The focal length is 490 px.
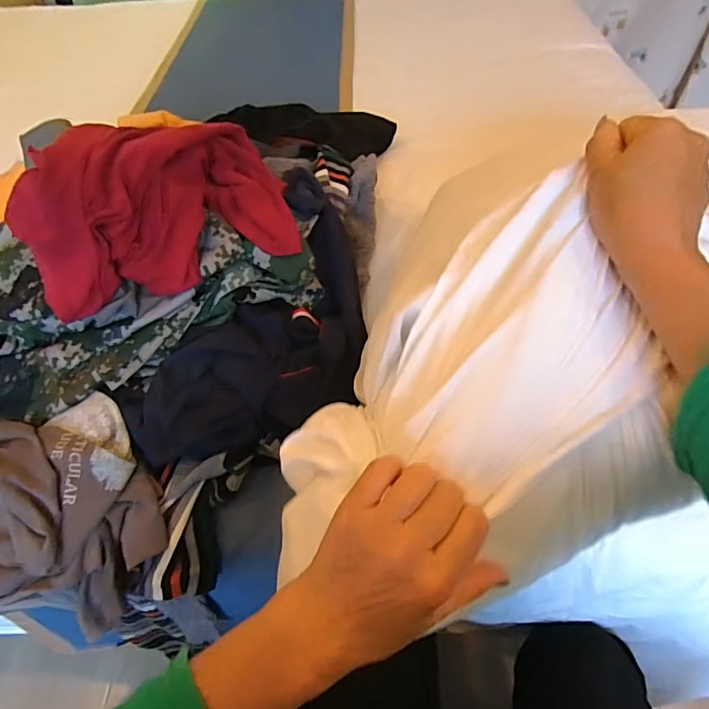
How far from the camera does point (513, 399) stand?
1.046ft

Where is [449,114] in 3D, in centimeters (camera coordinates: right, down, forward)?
(18.2, -46.7, 99.9)

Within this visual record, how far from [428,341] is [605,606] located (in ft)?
1.235

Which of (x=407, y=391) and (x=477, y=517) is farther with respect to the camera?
(x=407, y=391)

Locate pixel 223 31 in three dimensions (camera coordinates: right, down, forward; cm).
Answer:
(-35.9, -86.9, 134.3)

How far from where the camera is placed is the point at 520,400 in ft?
1.047

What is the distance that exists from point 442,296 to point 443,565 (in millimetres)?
193

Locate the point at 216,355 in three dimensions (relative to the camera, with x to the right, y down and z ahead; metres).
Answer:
(-0.152, 0.003, 0.522)

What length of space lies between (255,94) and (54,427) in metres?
0.843

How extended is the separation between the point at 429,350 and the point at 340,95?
2.960ft

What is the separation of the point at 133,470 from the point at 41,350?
18.2 centimetres

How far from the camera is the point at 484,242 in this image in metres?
0.387

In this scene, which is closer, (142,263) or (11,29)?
(142,263)

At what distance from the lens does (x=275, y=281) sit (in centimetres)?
56.1

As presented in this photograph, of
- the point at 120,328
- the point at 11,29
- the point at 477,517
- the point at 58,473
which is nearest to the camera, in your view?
the point at 477,517

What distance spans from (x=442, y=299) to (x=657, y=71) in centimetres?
200.8

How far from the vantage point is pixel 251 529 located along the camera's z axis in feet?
1.644

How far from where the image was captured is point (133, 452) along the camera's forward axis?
487mm

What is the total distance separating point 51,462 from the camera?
0.459m

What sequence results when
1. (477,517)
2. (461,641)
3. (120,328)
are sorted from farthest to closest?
(461,641), (120,328), (477,517)

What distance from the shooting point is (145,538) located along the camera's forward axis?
18.22 inches

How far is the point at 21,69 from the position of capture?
4.222 ft
